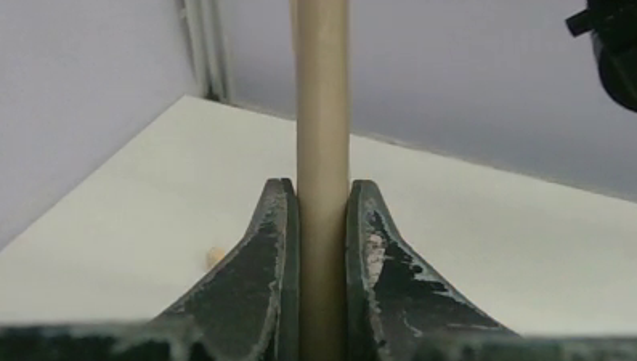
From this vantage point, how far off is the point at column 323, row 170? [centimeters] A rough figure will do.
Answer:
13 centimeters.
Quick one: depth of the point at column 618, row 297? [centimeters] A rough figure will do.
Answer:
64 centimeters.
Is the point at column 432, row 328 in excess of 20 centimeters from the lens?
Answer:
No.
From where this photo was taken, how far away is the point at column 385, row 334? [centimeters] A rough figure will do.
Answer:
7 centimeters.
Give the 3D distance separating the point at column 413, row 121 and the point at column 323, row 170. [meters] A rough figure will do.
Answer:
0.77 meters.
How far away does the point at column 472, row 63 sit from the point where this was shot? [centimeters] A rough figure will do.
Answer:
80 centimeters.
